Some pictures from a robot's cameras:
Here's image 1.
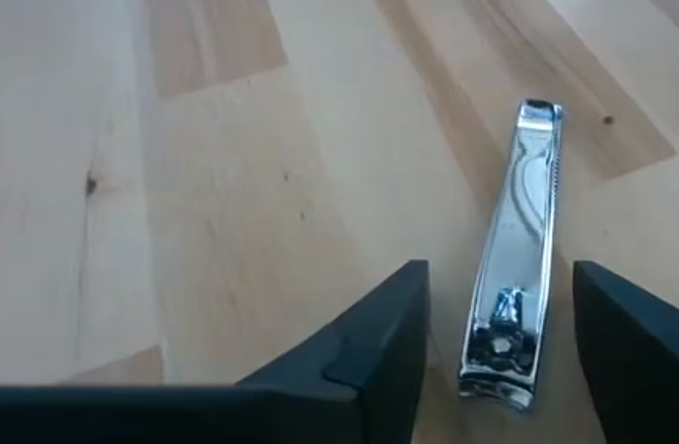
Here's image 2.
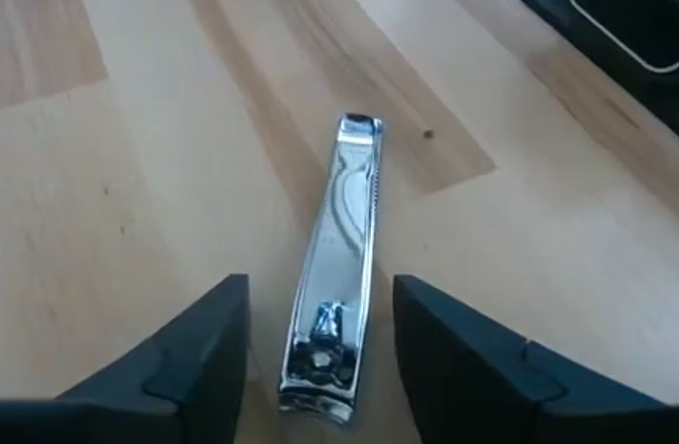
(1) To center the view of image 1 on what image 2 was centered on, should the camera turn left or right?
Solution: right
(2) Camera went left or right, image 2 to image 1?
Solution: left
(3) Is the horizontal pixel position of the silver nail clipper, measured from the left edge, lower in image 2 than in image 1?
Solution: yes
